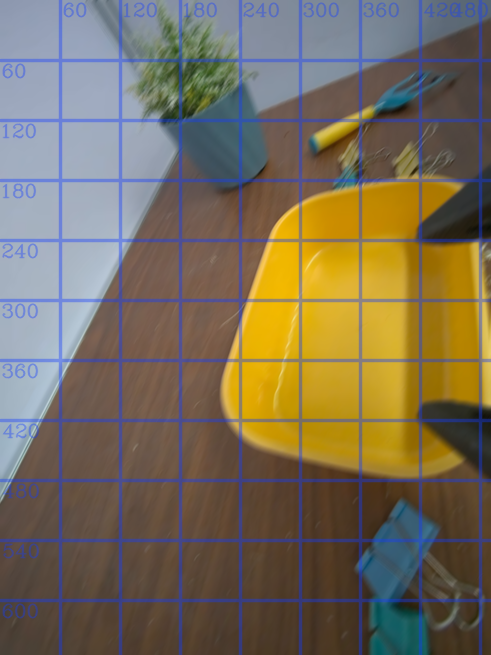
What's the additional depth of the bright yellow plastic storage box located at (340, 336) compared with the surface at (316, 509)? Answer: Looks like 0.056 meters.
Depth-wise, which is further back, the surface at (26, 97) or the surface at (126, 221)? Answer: The surface at (126, 221) lies farther out.
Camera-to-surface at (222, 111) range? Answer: Estimated at 0.379 meters.
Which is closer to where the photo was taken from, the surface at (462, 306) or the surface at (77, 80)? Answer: The surface at (462, 306) is the nearer one.
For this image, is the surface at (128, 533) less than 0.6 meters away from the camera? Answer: yep
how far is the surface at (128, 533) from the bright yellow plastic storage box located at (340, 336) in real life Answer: The distance is about 0.258 meters.
